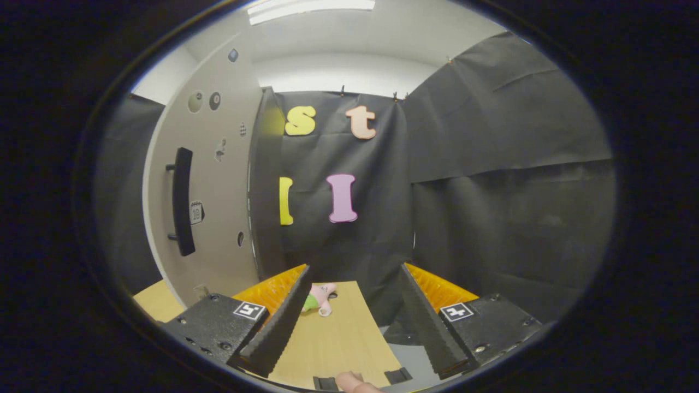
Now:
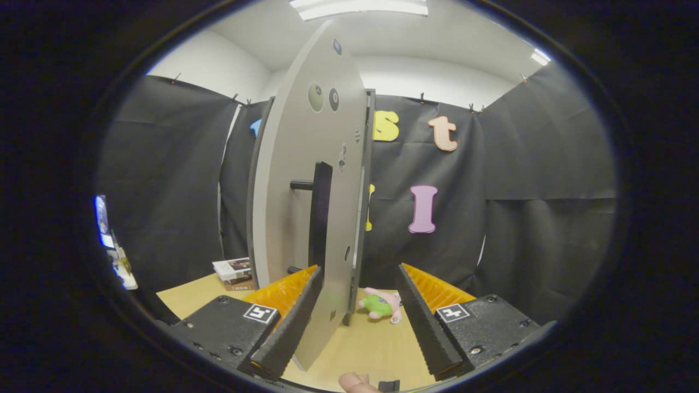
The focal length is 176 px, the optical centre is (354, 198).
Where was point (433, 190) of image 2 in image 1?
[351, 178]
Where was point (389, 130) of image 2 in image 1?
[306, 124]
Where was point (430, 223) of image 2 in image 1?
[351, 211]
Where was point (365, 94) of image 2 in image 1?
[259, 92]
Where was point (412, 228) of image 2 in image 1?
[332, 218]
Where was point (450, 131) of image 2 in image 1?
[368, 119]
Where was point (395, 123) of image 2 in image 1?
[312, 117]
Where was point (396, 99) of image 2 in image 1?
[315, 93]
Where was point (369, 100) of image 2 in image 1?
[264, 97]
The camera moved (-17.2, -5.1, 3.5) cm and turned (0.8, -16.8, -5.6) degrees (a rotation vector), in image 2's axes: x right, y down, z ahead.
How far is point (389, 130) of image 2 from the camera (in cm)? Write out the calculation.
Match in image 1: (306, 124)
Lens distortion: too large to triangulate
Depth by eye: about 101.3 cm
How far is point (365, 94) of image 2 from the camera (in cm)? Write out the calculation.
Match in image 1: (259, 92)
Lens distortion: too large to triangulate
Depth by eye: about 46.0 cm
